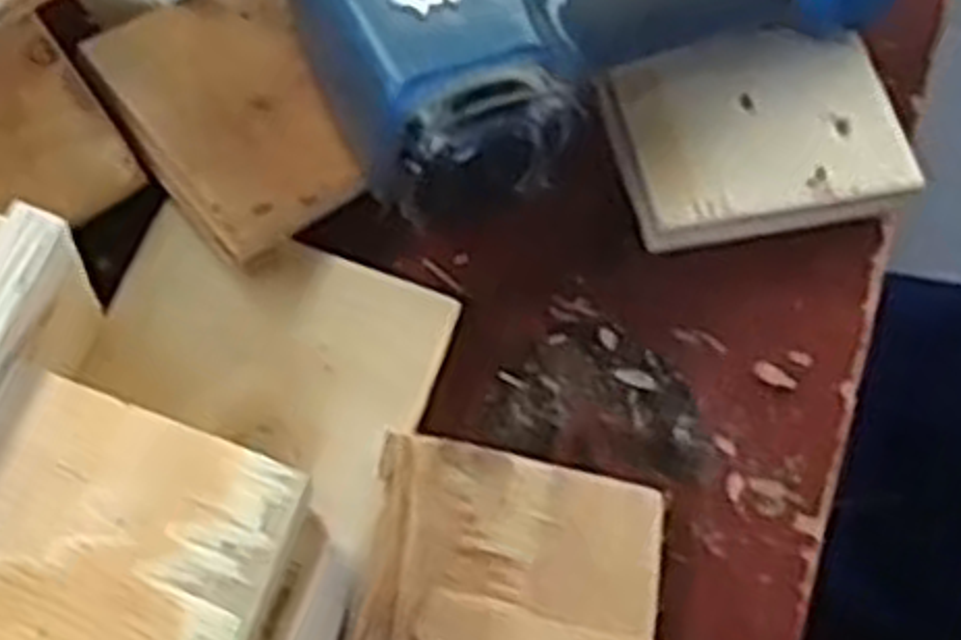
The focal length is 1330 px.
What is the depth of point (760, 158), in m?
0.445
